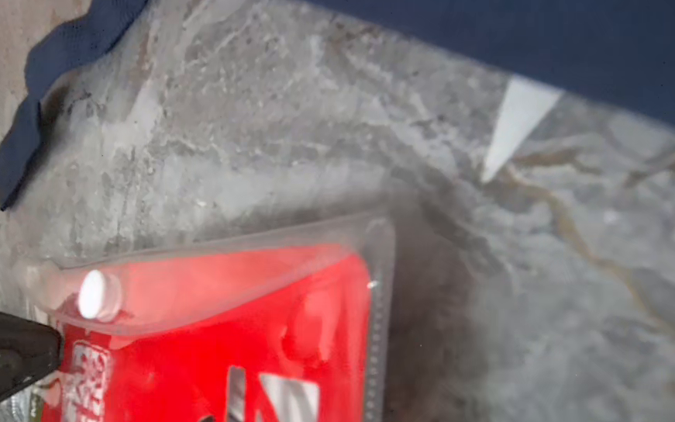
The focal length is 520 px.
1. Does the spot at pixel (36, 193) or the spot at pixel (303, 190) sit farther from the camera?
spot at pixel (36, 193)
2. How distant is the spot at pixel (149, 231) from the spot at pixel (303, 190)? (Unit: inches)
2.2
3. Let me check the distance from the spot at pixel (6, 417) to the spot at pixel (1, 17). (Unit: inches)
6.7
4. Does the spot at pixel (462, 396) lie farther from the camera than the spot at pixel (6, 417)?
No.
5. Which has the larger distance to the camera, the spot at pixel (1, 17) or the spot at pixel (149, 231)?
spot at pixel (1, 17)
